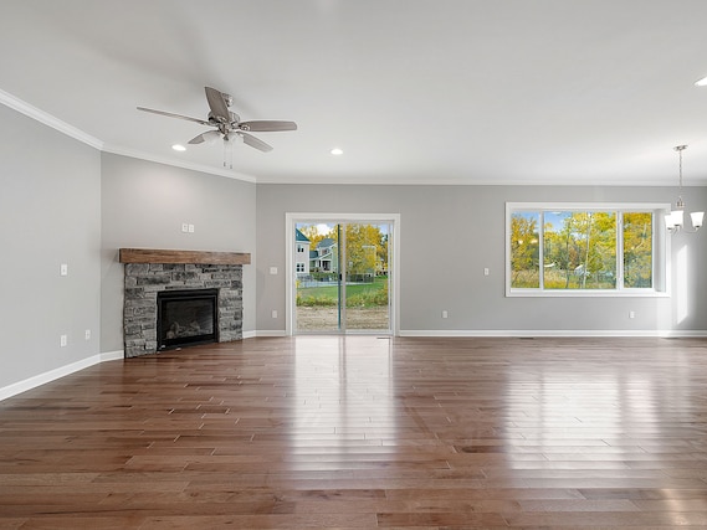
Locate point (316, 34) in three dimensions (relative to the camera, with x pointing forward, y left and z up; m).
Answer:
(2.43, 0.25, 1.55)

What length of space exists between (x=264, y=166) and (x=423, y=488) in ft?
16.2

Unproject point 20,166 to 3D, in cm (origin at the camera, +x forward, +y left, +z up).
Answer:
(356, 328, 97)

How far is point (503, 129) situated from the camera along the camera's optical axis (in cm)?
410

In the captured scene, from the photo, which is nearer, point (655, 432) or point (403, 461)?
point (403, 461)

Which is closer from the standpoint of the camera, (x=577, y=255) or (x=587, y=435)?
(x=587, y=435)

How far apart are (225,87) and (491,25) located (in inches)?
84.8

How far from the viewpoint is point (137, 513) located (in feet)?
5.88

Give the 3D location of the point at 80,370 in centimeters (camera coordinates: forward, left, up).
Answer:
(429, 324, -125)

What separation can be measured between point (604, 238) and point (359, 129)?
17.5ft

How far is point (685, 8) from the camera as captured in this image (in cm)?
217

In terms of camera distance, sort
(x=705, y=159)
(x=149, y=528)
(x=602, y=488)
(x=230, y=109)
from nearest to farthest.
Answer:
(x=149, y=528) → (x=602, y=488) → (x=230, y=109) → (x=705, y=159)

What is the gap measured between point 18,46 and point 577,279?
310 inches

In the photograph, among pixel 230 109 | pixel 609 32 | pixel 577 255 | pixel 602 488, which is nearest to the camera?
pixel 602 488

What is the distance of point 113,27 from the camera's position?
2.36 m

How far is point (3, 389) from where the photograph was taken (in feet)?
10.9

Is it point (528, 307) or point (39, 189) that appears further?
point (528, 307)

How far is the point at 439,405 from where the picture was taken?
10.5 feet

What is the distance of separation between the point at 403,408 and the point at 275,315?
375cm

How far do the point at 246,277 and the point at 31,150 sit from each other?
3234mm

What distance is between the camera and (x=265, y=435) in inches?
104

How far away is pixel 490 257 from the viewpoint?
6.48m

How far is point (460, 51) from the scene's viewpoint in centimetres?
261
